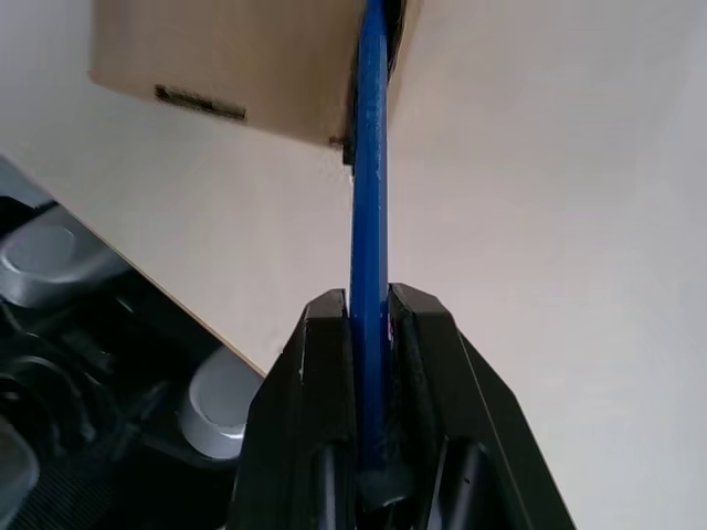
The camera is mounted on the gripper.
the point at (192, 384) depth:
355 mm
Euclidean the blue cutter at (369, 166)–the point at (420, 416):
53 mm
the point at (391, 306) distance from the point at (306, 134):
60 mm
